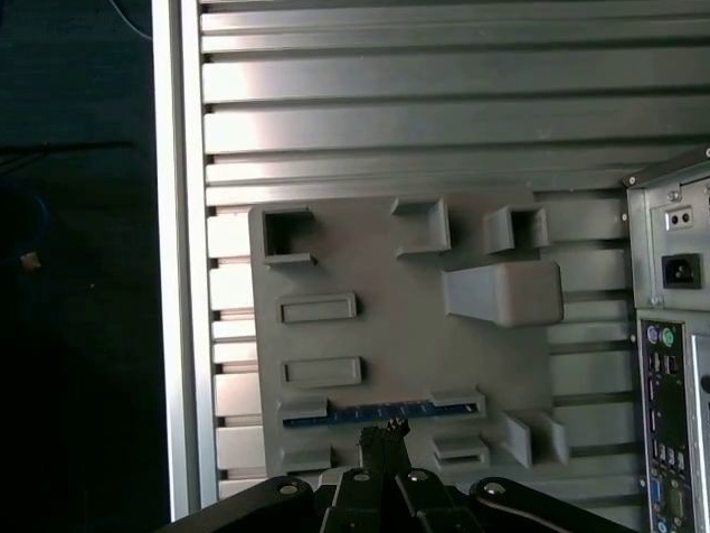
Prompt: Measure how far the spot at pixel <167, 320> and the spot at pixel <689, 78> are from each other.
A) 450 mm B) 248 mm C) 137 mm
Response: A) 450 mm

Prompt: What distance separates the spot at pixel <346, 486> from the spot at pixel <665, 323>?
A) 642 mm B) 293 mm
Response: B) 293 mm

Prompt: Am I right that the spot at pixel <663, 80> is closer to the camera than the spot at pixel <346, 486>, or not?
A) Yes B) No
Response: B) No

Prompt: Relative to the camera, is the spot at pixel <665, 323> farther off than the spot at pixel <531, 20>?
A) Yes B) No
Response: B) No

